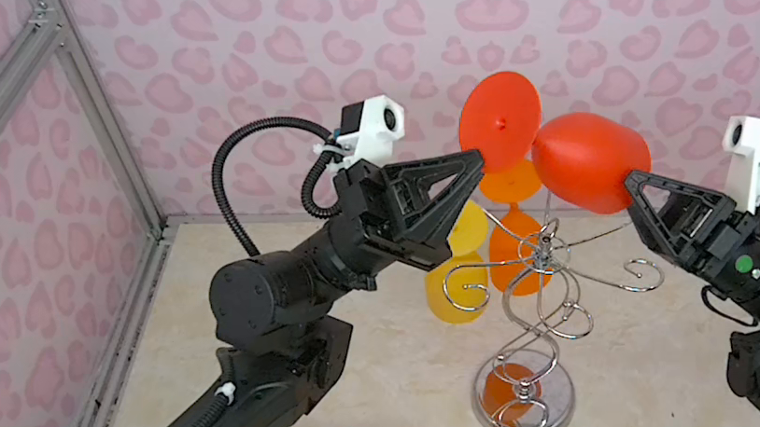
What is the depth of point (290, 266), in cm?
52.5
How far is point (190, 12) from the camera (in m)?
0.971
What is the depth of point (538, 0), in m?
0.969
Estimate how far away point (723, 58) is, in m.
1.034
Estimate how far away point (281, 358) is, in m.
0.570
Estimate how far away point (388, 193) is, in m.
0.535
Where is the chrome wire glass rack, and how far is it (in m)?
(524, 394), 0.984 m
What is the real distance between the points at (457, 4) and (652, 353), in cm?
58.2
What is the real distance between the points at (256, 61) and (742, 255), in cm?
75.5
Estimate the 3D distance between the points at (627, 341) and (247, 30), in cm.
72.1
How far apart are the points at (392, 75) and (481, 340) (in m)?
0.425
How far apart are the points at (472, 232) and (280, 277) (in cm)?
29.5
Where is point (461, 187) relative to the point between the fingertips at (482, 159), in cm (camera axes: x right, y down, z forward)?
-1.5, 2.2, -0.4
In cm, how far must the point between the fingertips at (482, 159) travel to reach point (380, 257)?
11.0
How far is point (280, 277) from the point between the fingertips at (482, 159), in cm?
17.3
